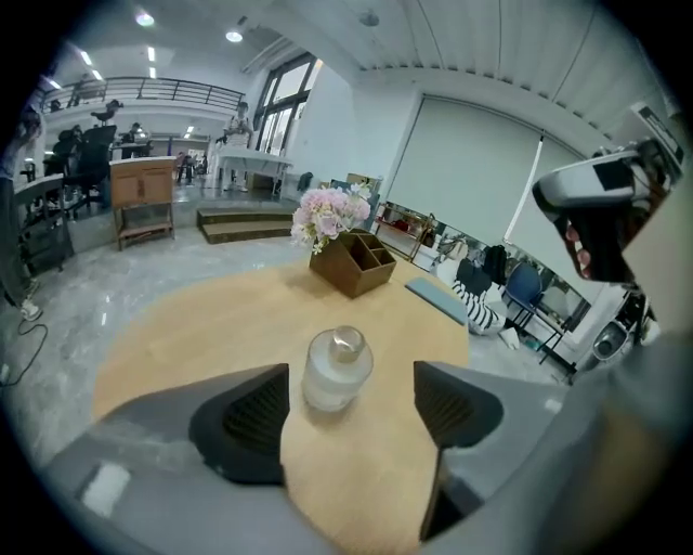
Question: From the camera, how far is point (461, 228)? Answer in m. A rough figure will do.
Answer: The depth of point (461, 228) is 1.79 meters.

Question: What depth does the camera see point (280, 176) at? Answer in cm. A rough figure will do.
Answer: From the viewpoint of this photo, point (280, 176) is 258 centimeters away.

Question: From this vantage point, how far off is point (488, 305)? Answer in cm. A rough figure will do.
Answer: Point (488, 305) is at a depth of 134 centimeters.

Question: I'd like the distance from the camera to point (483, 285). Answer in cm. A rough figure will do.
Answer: In camera coordinates, point (483, 285) has a depth of 149 centimeters.

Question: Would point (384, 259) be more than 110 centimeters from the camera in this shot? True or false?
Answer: false

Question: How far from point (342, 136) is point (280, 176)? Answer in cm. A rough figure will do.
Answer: A straight line from point (280, 176) to point (342, 136) would be 131 centimeters long.

